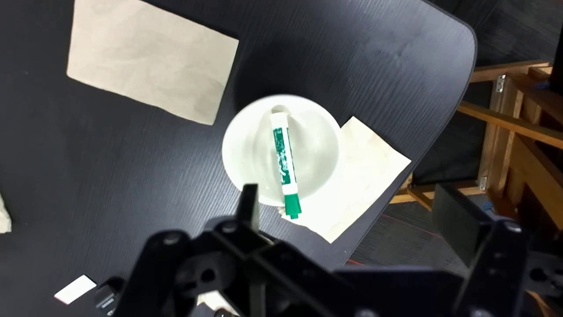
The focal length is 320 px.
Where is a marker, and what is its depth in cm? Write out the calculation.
Pixel: (285, 160)
Edge pixels: (278, 112), (293, 219)
Apparent size = sqrt((293 - 278)^2 + (219 - 112)^2) = 108 px
True size: about 12.6 cm
Depth = focal length * true size / apparent size = 320 * 12.6 / 108 = 37.3 cm
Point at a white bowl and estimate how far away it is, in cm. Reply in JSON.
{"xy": [314, 152], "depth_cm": 39.0}
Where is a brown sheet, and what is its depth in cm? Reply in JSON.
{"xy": [374, 167], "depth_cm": 42.1}
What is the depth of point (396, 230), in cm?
166.6
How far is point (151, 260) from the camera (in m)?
0.10
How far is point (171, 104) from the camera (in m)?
0.37
